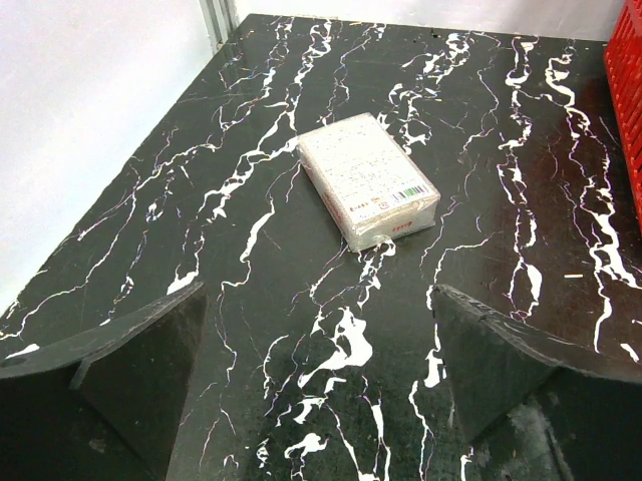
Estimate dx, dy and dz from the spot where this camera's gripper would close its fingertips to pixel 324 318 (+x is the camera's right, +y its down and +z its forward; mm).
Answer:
(3, 28, 103)

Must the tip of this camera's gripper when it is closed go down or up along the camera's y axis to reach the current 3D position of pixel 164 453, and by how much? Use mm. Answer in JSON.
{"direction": "down", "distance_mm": 42}

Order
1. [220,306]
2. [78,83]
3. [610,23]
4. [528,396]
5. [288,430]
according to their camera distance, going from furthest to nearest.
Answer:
[610,23] → [78,83] → [220,306] → [288,430] → [528,396]

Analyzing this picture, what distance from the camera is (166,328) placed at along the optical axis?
0.113 metres

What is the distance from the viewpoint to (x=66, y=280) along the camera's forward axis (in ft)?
0.925

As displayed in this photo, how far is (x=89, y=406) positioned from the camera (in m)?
0.076

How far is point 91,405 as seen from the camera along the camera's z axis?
0.077 m

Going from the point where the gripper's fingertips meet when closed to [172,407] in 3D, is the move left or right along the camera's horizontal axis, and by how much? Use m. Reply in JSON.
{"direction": "left", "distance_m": 0.044}

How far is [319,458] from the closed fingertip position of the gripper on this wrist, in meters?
0.109

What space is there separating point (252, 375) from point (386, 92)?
0.302 m

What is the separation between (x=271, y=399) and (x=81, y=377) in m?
0.165

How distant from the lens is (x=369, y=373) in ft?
0.754

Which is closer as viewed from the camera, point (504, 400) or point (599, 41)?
point (504, 400)

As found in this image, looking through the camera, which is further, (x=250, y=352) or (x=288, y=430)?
(x=250, y=352)

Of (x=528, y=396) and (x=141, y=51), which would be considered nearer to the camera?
(x=528, y=396)

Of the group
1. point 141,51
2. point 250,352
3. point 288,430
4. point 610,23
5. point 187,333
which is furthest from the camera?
point 610,23

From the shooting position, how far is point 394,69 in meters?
0.418

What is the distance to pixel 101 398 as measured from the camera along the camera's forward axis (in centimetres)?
8.0

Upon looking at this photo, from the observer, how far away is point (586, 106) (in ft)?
1.195

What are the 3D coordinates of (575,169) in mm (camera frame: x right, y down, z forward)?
(207, -61, 317)

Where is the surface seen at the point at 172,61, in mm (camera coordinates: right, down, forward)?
(-167, -203, 431)

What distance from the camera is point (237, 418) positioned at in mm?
219

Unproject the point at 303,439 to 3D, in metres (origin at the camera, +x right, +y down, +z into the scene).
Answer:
(-0.010, 0.106, 0.211)

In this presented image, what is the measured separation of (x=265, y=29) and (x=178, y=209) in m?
0.299

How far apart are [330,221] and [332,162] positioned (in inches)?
1.76

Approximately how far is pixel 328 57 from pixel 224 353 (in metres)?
0.349

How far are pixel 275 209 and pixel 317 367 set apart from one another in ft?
0.430
